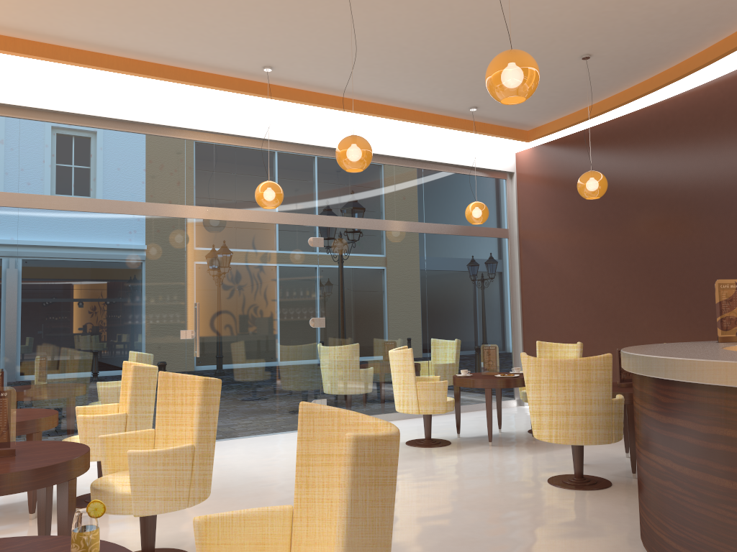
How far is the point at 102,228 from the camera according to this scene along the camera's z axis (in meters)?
6.68

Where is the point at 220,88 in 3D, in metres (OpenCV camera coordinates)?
(-1.60, -2.03, 6.92)

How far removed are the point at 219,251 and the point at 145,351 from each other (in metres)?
1.38

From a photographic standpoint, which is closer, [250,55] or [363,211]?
[250,55]

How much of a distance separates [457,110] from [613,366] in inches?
151

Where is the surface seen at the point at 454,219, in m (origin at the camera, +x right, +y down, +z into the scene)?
(1.22, -0.80, 9.09)

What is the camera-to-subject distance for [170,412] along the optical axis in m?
3.85

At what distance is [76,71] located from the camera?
21.1 feet

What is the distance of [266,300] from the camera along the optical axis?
7544 millimetres

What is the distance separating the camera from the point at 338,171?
818 cm

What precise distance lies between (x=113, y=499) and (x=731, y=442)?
2.86 meters

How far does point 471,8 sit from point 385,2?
30.2 inches

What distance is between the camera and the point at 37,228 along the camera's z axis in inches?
251

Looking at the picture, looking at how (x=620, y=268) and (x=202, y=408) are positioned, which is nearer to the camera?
(x=202, y=408)

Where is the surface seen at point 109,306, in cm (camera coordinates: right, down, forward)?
(-270, 32, 665)

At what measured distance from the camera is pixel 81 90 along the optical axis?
6.59 metres

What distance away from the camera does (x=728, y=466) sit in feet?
8.45

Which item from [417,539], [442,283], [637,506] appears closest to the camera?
[417,539]

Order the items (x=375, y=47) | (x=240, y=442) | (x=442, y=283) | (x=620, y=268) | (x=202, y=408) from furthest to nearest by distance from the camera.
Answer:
(x=442, y=283)
(x=620, y=268)
(x=240, y=442)
(x=375, y=47)
(x=202, y=408)

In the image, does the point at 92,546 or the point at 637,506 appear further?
the point at 637,506

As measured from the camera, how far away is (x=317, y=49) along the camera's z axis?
634cm

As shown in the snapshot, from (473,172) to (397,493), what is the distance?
567 centimetres

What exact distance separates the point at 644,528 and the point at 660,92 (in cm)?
572
